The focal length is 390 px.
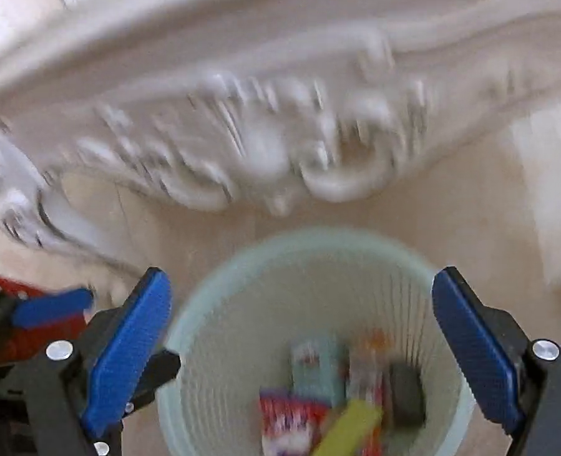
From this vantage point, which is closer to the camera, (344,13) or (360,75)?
(344,13)

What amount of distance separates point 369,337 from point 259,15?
0.354 m

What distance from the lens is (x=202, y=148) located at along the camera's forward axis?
27.7cm

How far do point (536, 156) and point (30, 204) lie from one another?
773 millimetres

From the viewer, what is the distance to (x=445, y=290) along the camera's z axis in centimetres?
10.4

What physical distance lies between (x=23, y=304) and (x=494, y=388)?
0.243 meters

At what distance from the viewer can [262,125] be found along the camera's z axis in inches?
9.71

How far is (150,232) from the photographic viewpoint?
780mm

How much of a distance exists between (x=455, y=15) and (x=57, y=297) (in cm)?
29.3

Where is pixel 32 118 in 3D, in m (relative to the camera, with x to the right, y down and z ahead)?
(-0.245, -0.096, 0.306)

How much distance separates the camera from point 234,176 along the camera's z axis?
0.292m

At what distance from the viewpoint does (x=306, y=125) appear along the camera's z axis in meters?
0.243

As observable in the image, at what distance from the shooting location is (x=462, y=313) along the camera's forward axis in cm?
9.2

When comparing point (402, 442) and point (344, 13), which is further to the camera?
point (402, 442)

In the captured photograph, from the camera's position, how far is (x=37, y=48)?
0.196 meters

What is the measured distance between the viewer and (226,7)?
0.169 m

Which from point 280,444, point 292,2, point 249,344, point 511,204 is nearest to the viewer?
point 292,2

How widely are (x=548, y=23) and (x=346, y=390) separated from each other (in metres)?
0.389

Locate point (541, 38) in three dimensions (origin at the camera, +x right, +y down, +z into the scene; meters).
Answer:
(0.161, -0.110, 0.172)

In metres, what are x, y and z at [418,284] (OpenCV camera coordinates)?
(0.108, 0.047, 0.289)

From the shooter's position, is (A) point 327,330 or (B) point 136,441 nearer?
(A) point 327,330

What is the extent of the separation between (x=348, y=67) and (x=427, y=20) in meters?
0.054

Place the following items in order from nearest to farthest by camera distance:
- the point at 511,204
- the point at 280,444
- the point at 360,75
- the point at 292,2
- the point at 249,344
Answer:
the point at 292,2 → the point at 360,75 → the point at 280,444 → the point at 249,344 → the point at 511,204
